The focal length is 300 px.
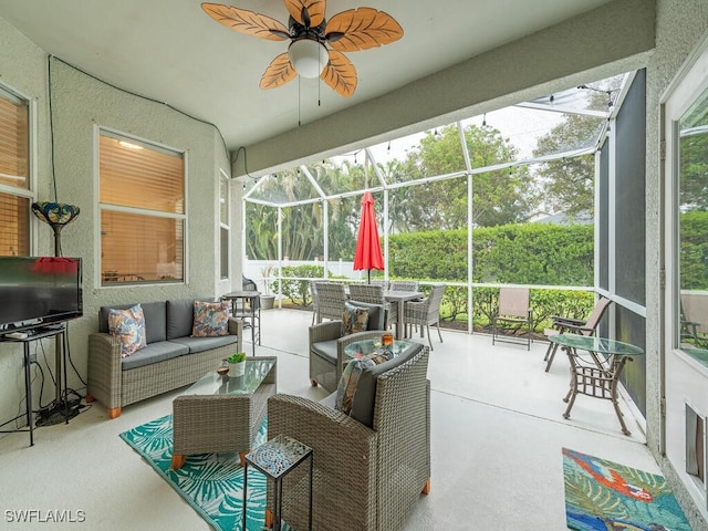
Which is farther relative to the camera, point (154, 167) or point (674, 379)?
point (154, 167)

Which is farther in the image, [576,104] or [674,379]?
[576,104]

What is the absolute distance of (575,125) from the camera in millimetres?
4535

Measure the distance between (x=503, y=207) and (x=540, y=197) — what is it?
0.61 metres

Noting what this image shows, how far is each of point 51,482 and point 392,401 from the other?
234cm

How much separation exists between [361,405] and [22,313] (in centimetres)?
279

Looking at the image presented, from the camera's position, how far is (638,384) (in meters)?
2.85

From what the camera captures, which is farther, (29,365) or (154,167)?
(154,167)

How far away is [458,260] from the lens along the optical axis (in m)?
6.10

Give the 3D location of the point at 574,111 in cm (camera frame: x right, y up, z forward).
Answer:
(297, 208, 403)

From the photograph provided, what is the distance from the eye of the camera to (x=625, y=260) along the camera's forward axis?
129 inches

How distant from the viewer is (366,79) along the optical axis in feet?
10.6

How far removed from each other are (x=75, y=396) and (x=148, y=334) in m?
0.84

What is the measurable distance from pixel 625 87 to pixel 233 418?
191 inches

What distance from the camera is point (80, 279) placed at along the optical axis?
281 centimetres

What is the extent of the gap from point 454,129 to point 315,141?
114 inches

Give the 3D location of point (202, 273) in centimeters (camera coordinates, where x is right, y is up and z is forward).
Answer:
(-221, -12, 437)

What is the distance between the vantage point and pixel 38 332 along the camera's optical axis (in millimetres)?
2525

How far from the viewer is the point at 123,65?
302 centimetres

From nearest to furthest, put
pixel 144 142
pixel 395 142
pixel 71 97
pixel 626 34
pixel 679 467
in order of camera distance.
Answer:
pixel 679 467
pixel 626 34
pixel 71 97
pixel 144 142
pixel 395 142

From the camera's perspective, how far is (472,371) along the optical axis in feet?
12.6

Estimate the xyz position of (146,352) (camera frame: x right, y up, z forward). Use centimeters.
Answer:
(-209, -87, 301)

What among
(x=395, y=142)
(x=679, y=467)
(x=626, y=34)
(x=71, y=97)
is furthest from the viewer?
(x=395, y=142)
